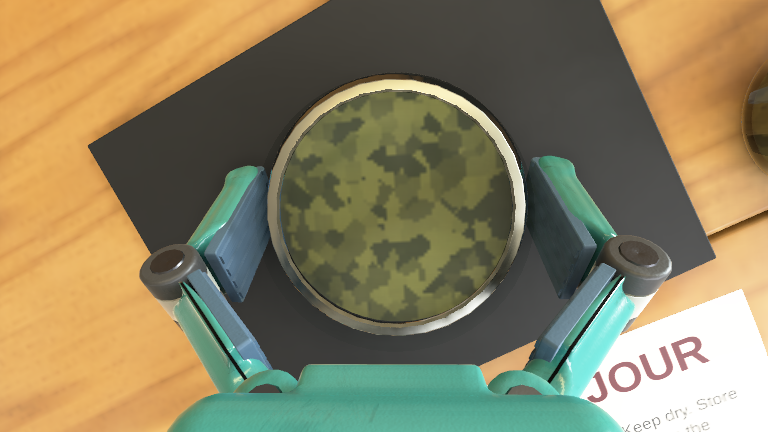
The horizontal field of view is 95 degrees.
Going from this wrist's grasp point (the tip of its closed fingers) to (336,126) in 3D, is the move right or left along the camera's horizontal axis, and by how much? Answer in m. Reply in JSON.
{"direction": "left", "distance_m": 0.021}

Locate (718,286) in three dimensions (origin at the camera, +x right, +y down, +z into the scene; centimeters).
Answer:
(14.5, 3.1, 15.2)

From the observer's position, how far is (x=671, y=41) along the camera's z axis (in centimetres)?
14.3

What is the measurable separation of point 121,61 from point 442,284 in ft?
0.553

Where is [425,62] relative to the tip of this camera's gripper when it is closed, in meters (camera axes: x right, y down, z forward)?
(0.013, -0.052, 0.009)

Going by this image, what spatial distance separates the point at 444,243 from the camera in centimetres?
12.2

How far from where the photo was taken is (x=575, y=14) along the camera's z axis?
0.140m

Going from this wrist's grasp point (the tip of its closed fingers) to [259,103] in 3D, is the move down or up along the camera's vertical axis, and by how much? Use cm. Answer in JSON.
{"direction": "up", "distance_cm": 3.7}

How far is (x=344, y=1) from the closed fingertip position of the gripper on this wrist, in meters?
0.080

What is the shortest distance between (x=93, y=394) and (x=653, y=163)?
280mm

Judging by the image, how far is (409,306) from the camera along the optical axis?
12.5 centimetres

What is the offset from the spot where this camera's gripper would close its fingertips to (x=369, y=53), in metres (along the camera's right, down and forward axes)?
(-0.011, -0.056, 0.010)

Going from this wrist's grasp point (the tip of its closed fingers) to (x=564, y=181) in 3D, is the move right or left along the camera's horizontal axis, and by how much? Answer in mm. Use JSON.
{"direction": "right", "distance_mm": 53}

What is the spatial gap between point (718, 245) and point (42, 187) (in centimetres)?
30.5

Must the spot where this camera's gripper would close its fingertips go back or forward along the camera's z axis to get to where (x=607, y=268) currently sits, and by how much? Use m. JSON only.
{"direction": "back", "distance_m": 0.050}

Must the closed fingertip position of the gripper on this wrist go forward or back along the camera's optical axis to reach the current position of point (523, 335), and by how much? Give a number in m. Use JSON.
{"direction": "forward", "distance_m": 0.020}

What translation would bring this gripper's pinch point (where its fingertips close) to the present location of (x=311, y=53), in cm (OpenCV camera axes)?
(-3.5, -5.7, 1.1)

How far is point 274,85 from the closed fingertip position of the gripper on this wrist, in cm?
6.9

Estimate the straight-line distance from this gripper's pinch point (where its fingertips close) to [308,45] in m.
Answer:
0.071

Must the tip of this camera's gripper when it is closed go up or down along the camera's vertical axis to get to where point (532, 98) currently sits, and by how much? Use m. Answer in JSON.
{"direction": "up", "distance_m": 0.037}
